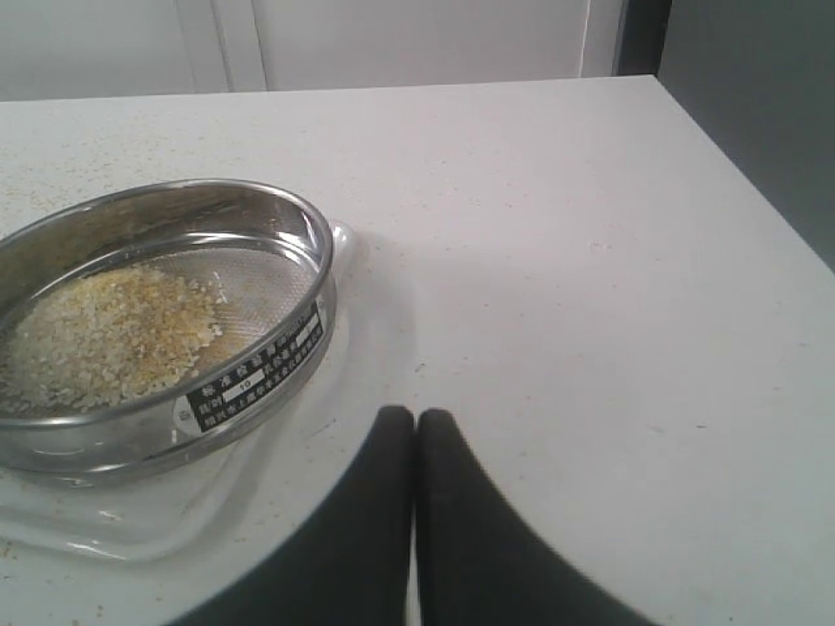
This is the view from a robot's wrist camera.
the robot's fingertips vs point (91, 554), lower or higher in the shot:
Higher
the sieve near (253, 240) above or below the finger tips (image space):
Above
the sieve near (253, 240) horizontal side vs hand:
Left
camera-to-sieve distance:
43.1cm
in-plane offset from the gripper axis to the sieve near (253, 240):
10.4cm to the left; 5.1cm down
